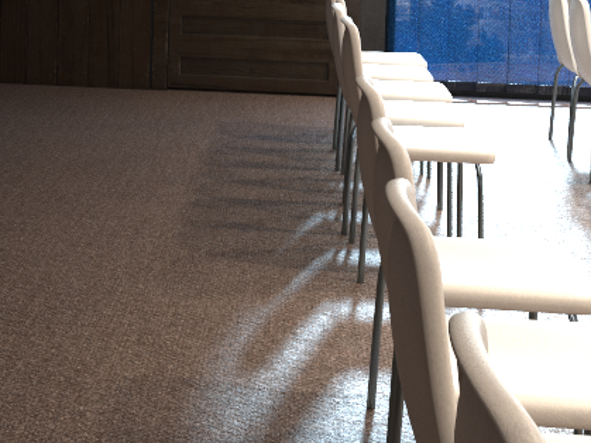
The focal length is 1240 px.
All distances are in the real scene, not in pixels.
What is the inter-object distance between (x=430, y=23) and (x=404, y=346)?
6965 millimetres

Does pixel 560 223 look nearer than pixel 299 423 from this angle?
No

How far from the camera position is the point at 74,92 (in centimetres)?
822

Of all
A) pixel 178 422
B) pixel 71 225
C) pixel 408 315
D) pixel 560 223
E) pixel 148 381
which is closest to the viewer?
pixel 408 315

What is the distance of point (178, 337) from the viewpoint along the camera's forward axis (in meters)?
3.86

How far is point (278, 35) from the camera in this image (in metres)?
8.42

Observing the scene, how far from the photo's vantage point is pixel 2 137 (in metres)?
6.65

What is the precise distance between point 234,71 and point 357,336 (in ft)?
15.6

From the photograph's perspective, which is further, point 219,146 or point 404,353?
point 219,146

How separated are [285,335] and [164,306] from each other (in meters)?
0.44

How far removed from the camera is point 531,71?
28.4 ft

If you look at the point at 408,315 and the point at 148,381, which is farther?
the point at 148,381

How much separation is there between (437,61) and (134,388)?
5.57 meters

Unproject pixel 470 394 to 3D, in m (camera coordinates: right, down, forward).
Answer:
(0.16, 0.16, 1.26)

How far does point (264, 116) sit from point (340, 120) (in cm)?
152

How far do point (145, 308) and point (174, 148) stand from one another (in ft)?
8.38

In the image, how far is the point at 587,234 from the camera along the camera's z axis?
17.3ft

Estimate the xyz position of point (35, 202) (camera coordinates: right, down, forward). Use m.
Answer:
(-1.11, -0.07, 5.33)

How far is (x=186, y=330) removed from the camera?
3921 millimetres

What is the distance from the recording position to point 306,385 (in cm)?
356

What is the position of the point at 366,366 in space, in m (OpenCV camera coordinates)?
(0.20, 0.40, 3.73)

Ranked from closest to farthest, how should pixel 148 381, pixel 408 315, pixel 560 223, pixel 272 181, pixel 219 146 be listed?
pixel 408 315
pixel 148 381
pixel 560 223
pixel 272 181
pixel 219 146

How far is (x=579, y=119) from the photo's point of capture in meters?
8.07
